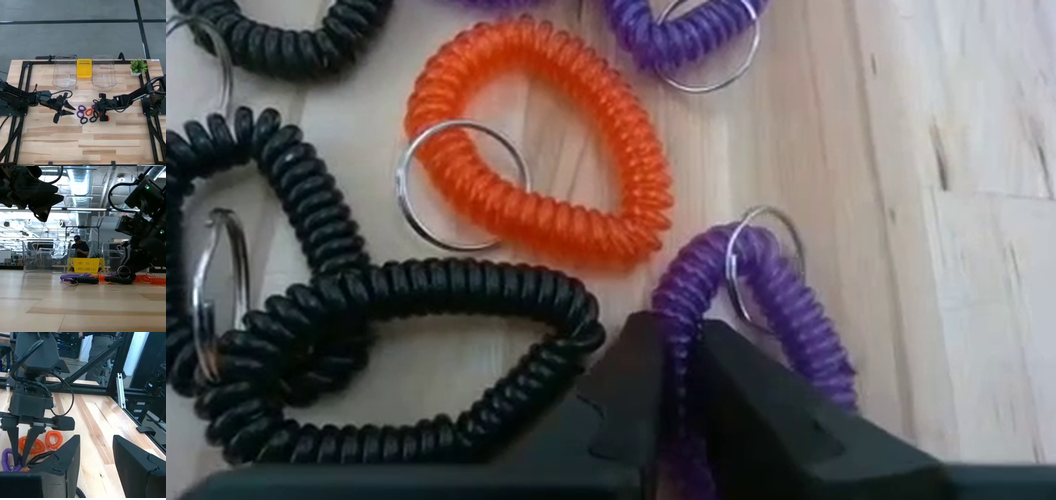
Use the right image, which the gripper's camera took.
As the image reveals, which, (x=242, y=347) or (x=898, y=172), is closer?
(x=242, y=347)

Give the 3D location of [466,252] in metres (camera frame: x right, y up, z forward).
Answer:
(-0.023, 0.000, 0.097)

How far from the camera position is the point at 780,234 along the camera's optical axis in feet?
0.35

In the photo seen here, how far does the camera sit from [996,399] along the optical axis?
3.99 inches

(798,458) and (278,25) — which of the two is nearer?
(798,458)

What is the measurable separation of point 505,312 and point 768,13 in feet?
0.27

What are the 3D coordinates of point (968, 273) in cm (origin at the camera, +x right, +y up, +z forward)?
(6.5, -0.4, 10.7)

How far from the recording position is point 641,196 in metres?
0.10

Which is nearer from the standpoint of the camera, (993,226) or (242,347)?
(242,347)

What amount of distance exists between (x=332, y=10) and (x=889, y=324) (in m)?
0.11

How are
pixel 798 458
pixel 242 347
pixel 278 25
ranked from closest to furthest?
pixel 798 458
pixel 242 347
pixel 278 25

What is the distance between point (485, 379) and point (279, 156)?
4.7cm

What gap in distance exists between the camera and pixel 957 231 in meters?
0.11

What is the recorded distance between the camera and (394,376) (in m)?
0.09

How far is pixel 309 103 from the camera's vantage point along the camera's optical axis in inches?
3.98

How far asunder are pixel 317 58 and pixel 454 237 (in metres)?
0.04

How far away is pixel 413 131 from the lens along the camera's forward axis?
0.321 ft

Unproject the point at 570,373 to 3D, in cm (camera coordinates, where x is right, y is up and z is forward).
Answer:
(-0.6, -1.8, 8.9)

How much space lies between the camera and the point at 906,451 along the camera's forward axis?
0.06 metres

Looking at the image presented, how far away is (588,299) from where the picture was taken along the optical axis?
9.1 cm

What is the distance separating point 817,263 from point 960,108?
1.87 inches

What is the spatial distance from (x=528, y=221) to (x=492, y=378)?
25 millimetres

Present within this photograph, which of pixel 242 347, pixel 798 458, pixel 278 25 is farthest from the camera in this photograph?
pixel 278 25
